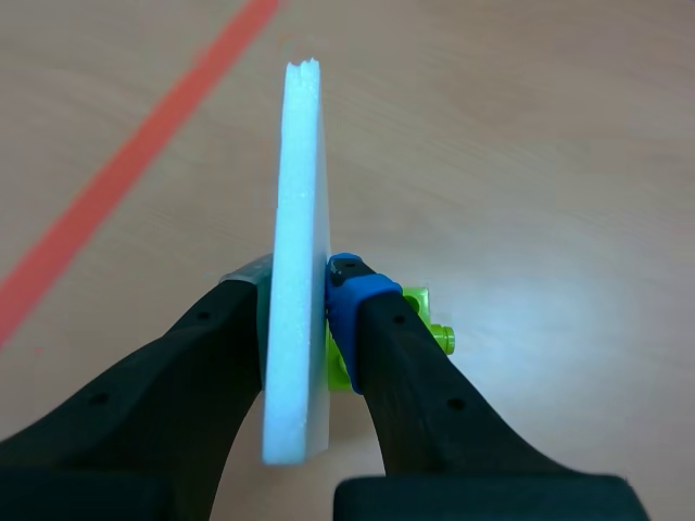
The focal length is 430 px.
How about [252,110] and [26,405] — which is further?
[252,110]

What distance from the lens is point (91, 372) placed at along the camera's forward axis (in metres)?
0.168

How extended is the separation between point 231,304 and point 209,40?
237mm

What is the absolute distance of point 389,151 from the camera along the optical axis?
9.29 inches

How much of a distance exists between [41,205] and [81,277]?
4.7 centimetres

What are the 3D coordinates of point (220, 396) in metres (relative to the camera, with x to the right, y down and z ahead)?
(-0.028, 0.029, 0.088)

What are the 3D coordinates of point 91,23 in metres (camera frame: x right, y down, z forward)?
(-0.165, -0.148, 0.264)

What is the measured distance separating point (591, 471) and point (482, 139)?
17.5 centimetres

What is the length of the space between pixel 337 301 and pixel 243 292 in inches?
0.91

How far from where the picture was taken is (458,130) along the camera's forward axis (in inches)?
9.76

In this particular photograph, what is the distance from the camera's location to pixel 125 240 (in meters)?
0.196

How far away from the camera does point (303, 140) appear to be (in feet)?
0.286

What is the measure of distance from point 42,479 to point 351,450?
0.132 metres

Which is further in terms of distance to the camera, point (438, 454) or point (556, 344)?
point (556, 344)

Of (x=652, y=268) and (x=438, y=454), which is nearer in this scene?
(x=438, y=454)

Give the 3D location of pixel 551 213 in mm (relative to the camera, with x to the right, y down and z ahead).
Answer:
(105, -24, 226)

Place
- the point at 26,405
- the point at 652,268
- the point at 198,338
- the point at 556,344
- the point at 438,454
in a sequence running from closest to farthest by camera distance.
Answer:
1. the point at 438,454
2. the point at 198,338
3. the point at 26,405
4. the point at 556,344
5. the point at 652,268

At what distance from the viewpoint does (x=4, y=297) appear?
17.9 centimetres

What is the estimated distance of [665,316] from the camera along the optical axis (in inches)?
7.99

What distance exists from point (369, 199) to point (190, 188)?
0.091 metres

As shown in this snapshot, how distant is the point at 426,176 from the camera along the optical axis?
0.754 ft

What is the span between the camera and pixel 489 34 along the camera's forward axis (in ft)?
0.966

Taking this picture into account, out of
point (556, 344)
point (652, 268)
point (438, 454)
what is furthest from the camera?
point (652, 268)
